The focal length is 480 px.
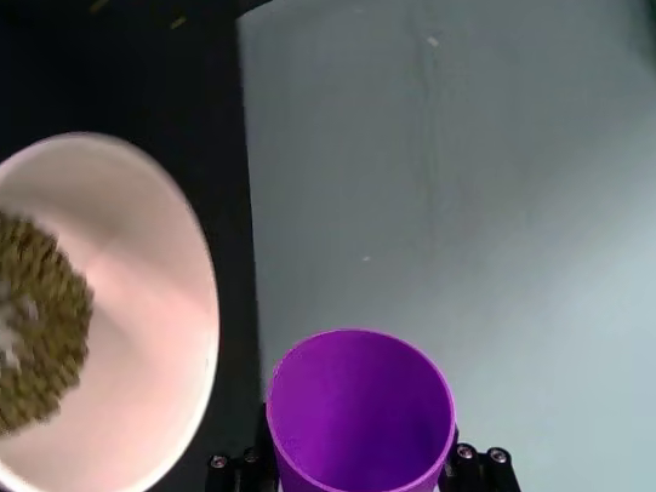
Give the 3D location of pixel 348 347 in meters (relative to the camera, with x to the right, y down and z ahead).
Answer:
(0.007, 0.034, 0.161)

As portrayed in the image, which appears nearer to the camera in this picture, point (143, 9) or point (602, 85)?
point (143, 9)

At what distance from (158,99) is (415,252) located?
458mm

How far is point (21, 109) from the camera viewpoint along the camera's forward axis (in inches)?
9.33

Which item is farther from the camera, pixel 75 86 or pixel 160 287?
pixel 75 86

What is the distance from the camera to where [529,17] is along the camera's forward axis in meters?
0.697

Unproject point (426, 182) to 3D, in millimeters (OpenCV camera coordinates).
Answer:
(146, -95, 714)

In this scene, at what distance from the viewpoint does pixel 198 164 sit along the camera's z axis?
0.385 metres

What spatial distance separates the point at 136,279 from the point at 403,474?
0.156 m

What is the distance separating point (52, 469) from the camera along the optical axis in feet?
0.573

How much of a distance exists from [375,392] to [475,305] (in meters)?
0.547

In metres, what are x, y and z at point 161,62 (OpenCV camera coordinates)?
(-0.125, -0.138, 0.354)

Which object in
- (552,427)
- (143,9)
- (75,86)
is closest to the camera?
(75,86)

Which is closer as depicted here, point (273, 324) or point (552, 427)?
point (552, 427)

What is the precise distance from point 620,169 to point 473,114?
209 millimetres

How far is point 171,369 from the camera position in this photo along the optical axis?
22.9cm

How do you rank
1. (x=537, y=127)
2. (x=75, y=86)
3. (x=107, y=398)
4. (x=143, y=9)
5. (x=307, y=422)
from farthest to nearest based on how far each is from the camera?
(x=537, y=127) > (x=143, y=9) > (x=75, y=86) > (x=107, y=398) > (x=307, y=422)

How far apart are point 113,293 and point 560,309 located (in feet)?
1.926

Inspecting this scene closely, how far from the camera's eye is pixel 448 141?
28.01 inches

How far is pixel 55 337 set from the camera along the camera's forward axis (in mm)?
217

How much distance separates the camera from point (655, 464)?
0.594 m

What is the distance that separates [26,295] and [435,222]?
579mm

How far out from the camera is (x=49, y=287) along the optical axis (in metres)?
0.217
